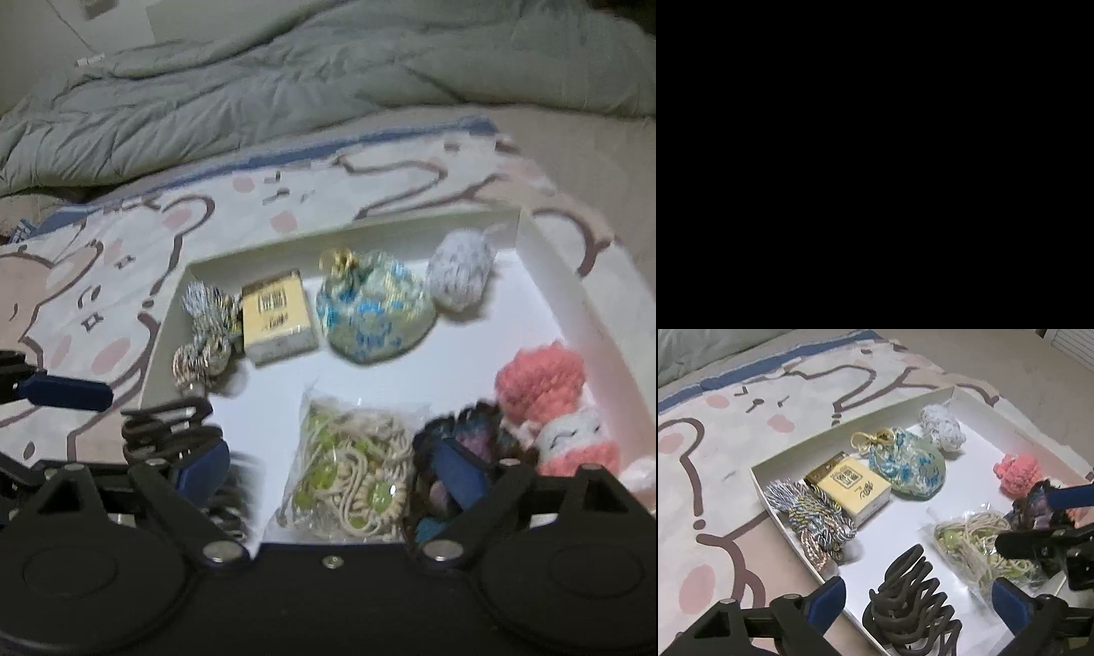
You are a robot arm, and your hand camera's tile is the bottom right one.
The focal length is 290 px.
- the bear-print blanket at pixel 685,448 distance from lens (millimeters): 283
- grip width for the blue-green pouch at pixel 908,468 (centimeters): 9.7
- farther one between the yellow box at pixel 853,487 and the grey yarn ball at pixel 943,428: grey yarn ball
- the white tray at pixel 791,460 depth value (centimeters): 27.3
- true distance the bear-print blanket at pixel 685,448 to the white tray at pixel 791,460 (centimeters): 17.8
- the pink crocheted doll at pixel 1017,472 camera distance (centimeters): 32.8
